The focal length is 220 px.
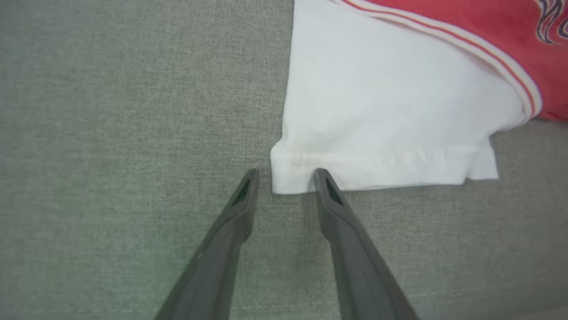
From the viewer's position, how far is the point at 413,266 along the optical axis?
0.103 metres

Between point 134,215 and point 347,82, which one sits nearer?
point 134,215

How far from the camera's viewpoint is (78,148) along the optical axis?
9.0cm

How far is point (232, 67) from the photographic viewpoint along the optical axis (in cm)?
10.9

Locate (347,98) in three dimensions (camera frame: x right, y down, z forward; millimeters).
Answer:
(35, -39, 117)

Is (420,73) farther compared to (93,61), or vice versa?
(420,73)

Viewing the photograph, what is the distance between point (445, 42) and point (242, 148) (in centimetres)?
13.7

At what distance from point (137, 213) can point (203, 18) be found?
0.105m

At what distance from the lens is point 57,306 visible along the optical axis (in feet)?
0.258

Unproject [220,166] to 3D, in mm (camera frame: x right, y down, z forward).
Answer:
(-29, -1, 98)

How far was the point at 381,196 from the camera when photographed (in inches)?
4.40

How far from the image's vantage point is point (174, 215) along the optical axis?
0.300 feet

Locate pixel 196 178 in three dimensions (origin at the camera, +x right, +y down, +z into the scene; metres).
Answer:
(-0.039, 0.004, 0.095)

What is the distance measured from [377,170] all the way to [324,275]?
0.060m

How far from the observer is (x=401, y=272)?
0.102m

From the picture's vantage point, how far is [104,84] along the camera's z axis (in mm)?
98

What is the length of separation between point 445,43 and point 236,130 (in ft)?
0.444

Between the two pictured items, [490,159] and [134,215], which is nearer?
[134,215]

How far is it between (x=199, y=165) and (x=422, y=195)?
112mm

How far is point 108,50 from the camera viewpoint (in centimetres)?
10.2

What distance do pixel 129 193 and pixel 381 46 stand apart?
153mm
